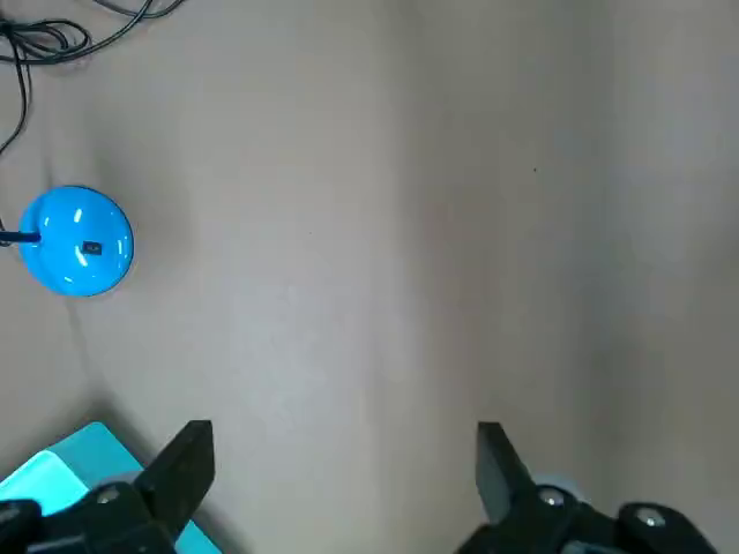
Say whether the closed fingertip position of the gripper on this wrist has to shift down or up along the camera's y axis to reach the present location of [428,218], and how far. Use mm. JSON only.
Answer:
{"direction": "up", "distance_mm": 134}

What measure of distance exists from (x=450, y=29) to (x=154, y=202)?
431mm

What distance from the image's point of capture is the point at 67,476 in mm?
542

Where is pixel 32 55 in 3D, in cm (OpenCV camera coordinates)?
(-41.5, -27.9, 54.6)

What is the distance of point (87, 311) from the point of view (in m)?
0.59

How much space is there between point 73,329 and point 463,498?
1.917 ft

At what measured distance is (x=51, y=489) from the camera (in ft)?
1.83

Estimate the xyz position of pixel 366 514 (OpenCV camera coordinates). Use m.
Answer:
(-0.007, 0.329, 0.634)

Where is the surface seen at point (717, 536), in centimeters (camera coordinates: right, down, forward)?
(49.8, 36.4, 64.2)

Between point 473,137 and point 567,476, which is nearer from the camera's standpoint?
point 473,137

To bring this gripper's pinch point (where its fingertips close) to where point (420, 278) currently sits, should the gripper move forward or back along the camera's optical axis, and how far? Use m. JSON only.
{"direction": "forward", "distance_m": 0.433}

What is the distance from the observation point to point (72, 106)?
1.823 ft

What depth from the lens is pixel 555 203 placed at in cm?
57.6

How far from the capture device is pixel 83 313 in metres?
0.59

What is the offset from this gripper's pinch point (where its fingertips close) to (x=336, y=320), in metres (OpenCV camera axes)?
(-0.038, -0.002, 0.440)

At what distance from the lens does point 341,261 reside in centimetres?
58.5

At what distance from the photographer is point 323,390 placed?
0.61 metres

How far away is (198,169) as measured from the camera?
56.7cm

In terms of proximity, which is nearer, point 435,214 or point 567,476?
point 435,214

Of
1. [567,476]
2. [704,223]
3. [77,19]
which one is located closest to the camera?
[77,19]

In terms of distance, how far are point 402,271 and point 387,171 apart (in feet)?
0.43

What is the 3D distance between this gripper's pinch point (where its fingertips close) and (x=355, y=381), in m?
0.46

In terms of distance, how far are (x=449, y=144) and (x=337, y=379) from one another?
0.34 meters

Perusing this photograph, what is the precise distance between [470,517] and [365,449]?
0.18 metres

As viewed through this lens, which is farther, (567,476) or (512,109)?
(567,476)

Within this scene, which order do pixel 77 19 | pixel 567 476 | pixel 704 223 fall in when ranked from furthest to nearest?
pixel 567 476, pixel 704 223, pixel 77 19

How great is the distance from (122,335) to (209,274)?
147 millimetres
